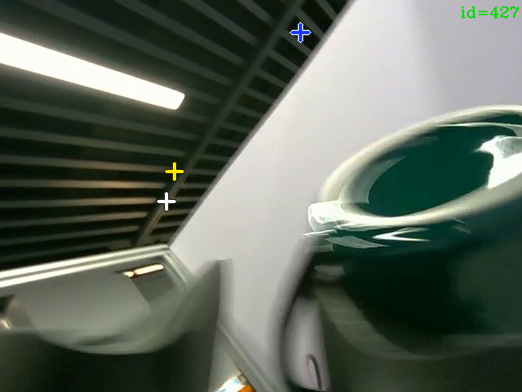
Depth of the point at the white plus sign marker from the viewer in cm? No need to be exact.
298 cm
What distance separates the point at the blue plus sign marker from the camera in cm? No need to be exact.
270 cm
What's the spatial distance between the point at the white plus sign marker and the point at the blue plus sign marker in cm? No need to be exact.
161 cm
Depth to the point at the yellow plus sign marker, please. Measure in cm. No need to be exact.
290 cm
